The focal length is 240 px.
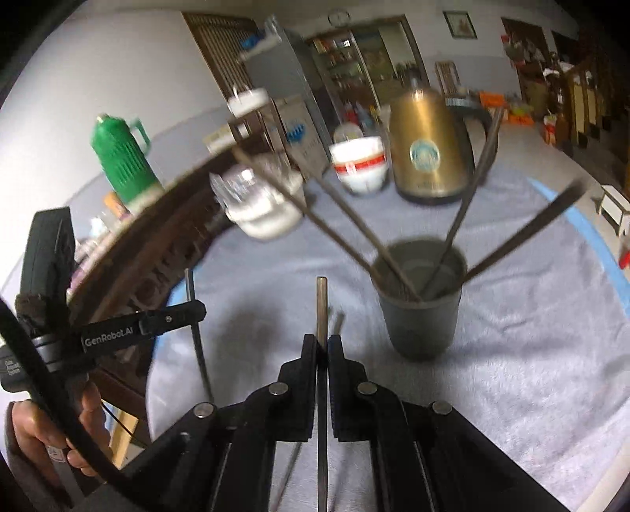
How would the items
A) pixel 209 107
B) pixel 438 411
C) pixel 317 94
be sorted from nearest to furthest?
1. pixel 438 411
2. pixel 209 107
3. pixel 317 94

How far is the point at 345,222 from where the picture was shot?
17.74 inches

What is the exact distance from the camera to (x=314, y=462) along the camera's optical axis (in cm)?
18.5

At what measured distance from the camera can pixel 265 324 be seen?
0.338 meters

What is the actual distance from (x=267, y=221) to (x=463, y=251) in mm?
358

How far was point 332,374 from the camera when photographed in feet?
0.298

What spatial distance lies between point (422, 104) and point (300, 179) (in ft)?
0.946

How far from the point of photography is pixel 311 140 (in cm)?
215.9

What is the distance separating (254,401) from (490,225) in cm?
40.0

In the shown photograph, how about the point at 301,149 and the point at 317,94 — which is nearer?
the point at 301,149

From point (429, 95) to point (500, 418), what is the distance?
445mm

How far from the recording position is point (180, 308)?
16.4cm

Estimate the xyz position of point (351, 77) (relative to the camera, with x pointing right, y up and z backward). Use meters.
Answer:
(0.569, 3.584, -3.216)

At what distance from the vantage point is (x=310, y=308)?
33.1cm

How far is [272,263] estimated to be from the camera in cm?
43.9

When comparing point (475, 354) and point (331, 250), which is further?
point (331, 250)

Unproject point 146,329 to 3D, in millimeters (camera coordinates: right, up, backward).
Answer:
(-106, -31, -118)

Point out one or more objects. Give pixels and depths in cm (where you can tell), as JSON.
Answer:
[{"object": "green thermos", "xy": [118, 157]}, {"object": "dark utensil cup", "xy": [419, 311], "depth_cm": 16.2}, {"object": "brownish chopstick", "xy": [322, 307], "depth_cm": 13.7}]
